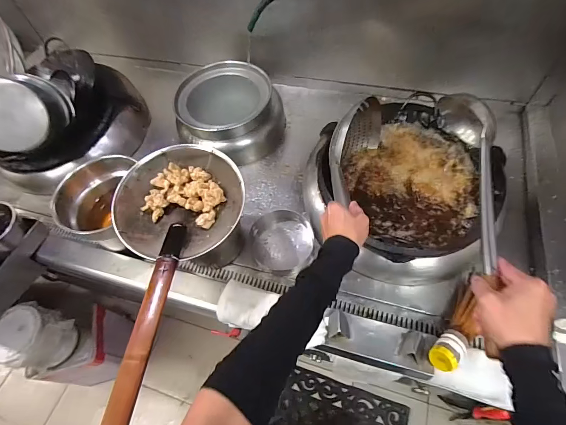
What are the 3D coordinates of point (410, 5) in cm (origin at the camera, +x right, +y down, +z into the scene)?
(39.3, -63.9, 99.9)

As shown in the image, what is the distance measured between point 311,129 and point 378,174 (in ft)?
1.675

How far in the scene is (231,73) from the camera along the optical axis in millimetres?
1051

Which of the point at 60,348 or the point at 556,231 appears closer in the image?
the point at 556,231

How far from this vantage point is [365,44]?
1107 millimetres

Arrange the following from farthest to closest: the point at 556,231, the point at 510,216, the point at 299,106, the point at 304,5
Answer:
the point at 299,106
the point at 304,5
the point at 510,216
the point at 556,231

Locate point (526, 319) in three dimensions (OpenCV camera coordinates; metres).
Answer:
(0.290, 0.127, 0.386)

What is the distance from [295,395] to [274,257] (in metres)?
0.771

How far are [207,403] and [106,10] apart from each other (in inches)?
58.80

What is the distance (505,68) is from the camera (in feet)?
3.314

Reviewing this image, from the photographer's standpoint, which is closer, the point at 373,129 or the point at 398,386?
the point at 373,129

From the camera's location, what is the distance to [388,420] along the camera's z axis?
1.284 m

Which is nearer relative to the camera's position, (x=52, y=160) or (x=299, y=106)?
(x=52, y=160)

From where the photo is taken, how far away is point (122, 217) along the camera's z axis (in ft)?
2.378

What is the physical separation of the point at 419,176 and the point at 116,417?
805mm

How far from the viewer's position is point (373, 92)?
1.182 metres

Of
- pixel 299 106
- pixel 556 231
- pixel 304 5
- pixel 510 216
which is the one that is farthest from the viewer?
pixel 299 106

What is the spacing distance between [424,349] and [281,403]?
88.0cm

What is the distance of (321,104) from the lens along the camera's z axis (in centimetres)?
125.1

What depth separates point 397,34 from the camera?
1.060 meters

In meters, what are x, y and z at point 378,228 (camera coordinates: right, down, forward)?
(0.228, 0.038, 0.772)

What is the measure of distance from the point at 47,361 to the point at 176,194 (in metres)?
0.885

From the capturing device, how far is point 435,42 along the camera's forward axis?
1.027 metres
